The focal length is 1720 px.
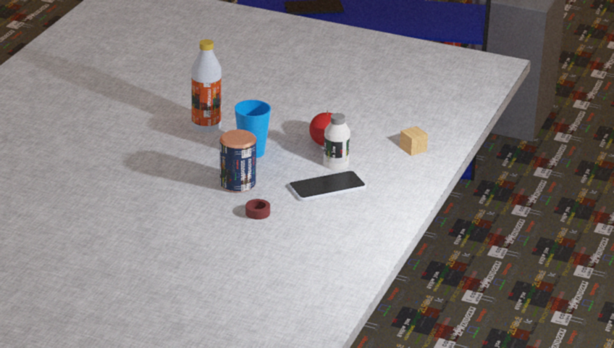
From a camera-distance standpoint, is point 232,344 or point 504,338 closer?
point 232,344

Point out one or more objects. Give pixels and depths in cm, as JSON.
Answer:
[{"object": "bottle", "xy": [337, 143], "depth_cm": 354.5}, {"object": "block", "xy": [413, 141], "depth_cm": 362.2}]

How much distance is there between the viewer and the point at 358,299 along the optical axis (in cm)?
316.2

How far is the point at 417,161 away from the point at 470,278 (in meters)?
0.873

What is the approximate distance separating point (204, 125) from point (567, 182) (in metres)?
1.519

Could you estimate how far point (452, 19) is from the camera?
4764 millimetres

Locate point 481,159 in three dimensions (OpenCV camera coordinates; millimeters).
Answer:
(506, -41, 4963)

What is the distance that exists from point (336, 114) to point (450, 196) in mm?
1289

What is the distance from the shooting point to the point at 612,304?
4.331 m

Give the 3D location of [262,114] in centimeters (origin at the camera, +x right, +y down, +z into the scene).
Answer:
(-9.2, -12.2, 355.4)

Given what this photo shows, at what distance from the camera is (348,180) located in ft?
11.566

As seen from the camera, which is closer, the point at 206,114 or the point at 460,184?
the point at 206,114

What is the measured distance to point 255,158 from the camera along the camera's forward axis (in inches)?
136.87

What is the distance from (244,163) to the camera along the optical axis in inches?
135.80

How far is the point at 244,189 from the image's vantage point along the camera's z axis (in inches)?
136.99

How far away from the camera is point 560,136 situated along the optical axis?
5100 mm

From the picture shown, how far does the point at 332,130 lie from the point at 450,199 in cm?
127.8
